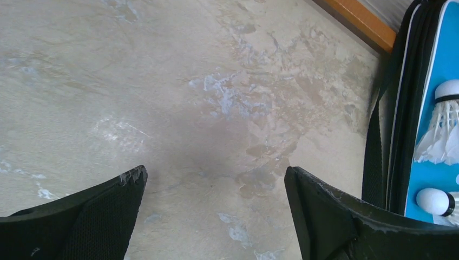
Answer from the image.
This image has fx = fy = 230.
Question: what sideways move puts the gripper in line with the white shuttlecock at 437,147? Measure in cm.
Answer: For the white shuttlecock at 437,147: 19.5 cm to the right.

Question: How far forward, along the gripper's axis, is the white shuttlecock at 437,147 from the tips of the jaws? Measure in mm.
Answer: Roughly 49 mm ahead of the tips.

